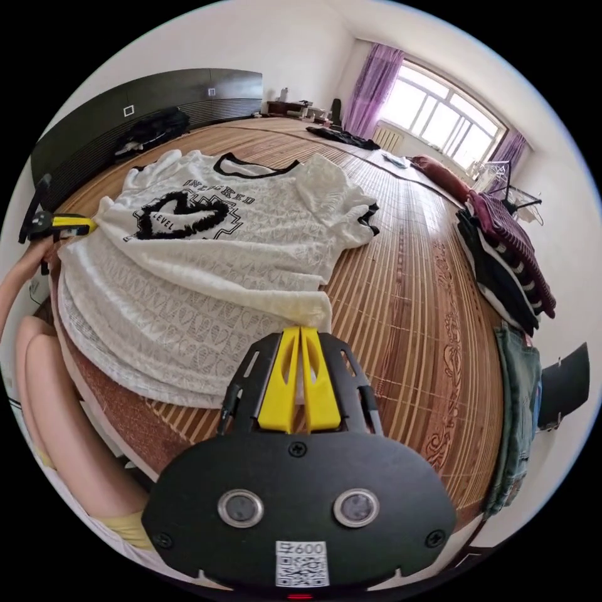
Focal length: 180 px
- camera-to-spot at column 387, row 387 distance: 20 cm.
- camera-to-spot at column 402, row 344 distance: 23 cm.
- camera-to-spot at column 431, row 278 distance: 31 cm.
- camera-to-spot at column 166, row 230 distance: 24 cm.
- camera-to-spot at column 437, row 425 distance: 17 cm.
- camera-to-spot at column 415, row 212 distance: 46 cm.
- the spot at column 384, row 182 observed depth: 56 cm.
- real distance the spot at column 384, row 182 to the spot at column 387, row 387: 76 cm.
